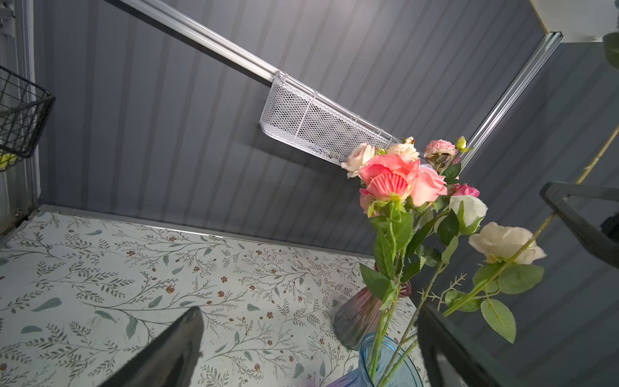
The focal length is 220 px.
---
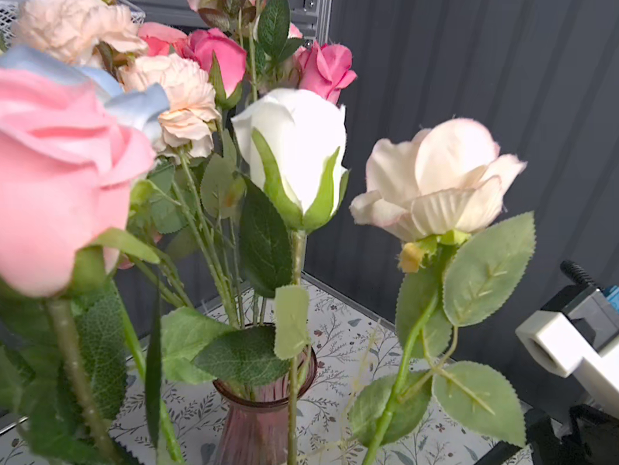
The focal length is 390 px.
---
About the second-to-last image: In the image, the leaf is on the right.
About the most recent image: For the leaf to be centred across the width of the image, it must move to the left.
